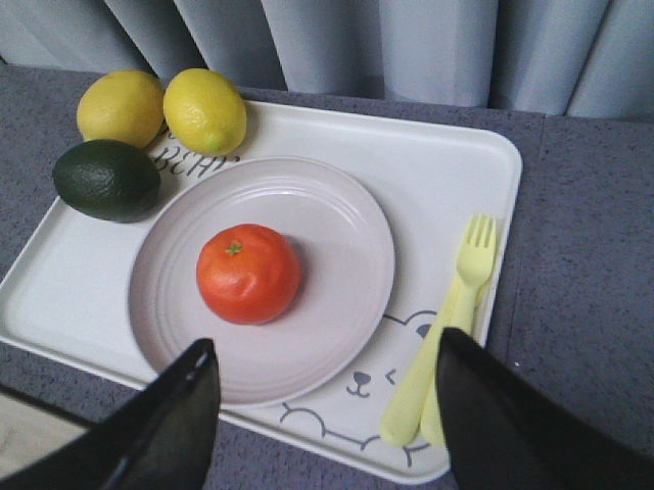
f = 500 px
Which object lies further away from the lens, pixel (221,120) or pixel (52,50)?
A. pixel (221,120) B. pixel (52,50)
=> B.
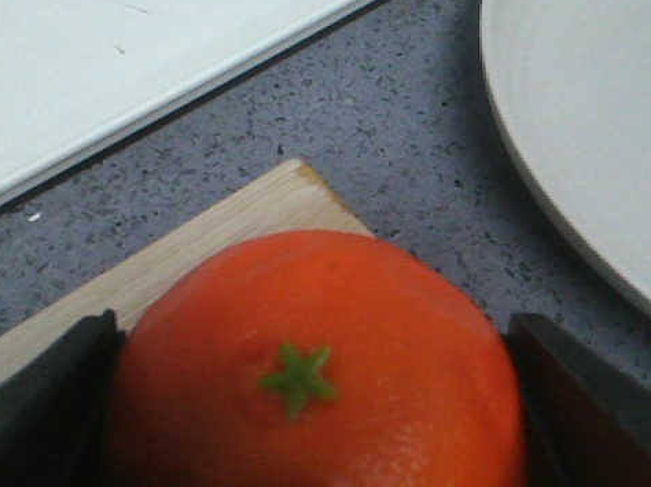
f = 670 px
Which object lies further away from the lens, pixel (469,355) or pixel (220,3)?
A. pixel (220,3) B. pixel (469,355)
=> A.
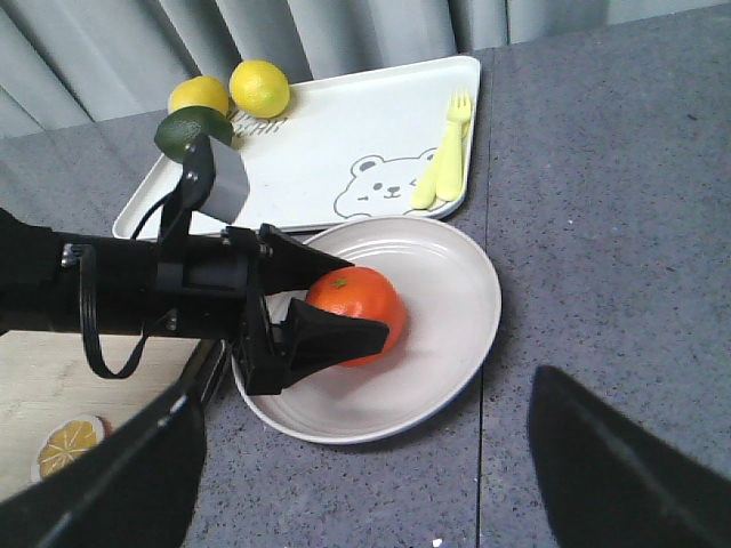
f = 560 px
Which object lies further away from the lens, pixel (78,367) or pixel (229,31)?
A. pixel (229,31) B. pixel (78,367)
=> A.
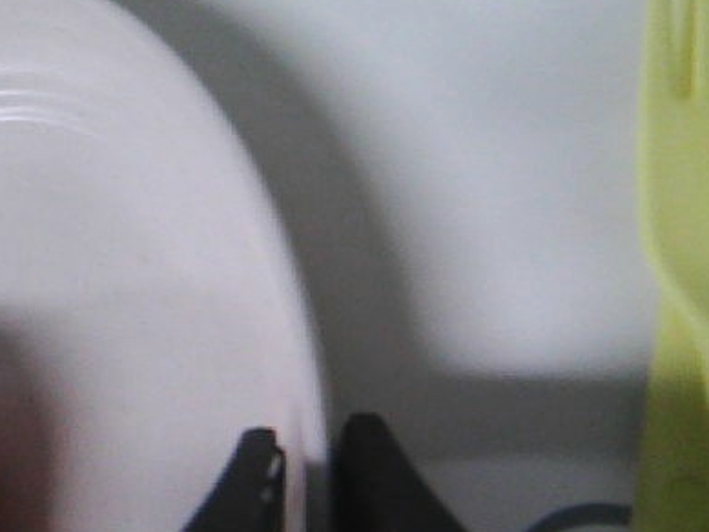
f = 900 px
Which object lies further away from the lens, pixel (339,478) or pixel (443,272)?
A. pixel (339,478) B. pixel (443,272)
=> B.
